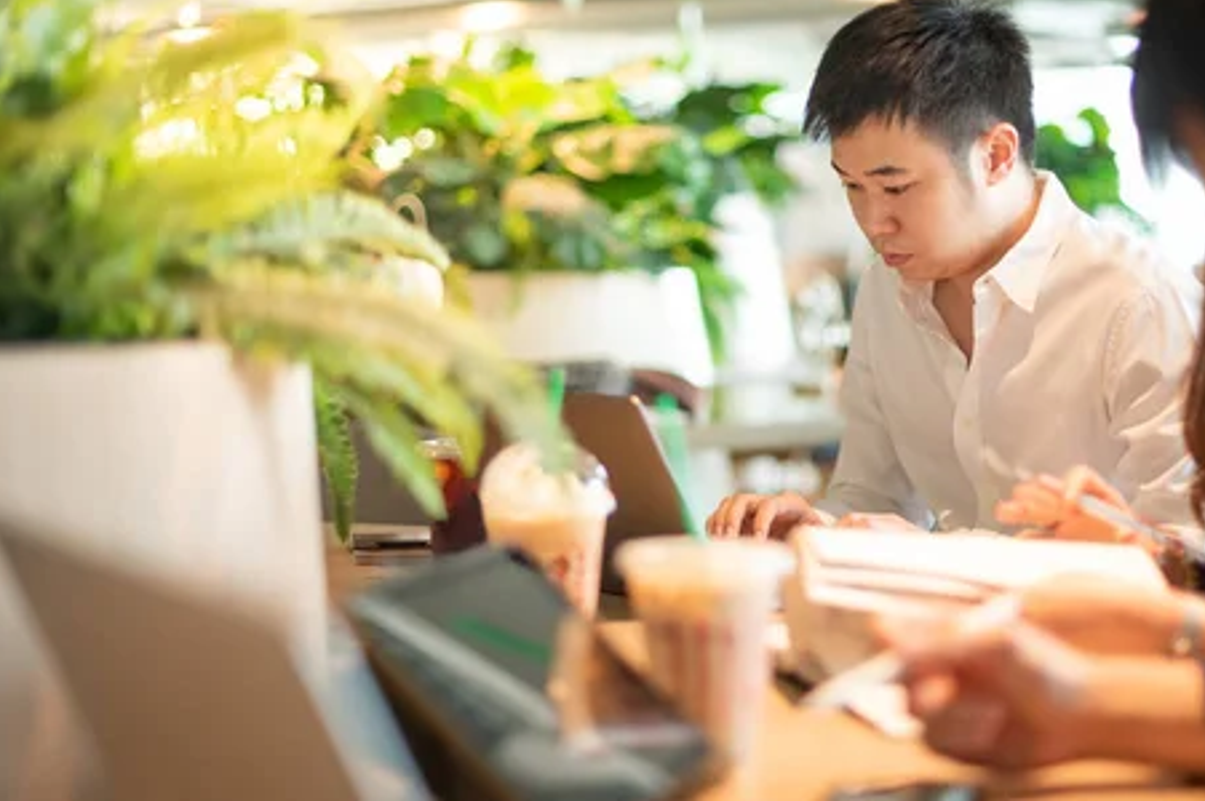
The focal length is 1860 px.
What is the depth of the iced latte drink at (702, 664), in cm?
111.2
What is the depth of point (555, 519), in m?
1.683
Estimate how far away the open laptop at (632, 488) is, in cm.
206.8
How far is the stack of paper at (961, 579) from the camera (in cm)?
154.0
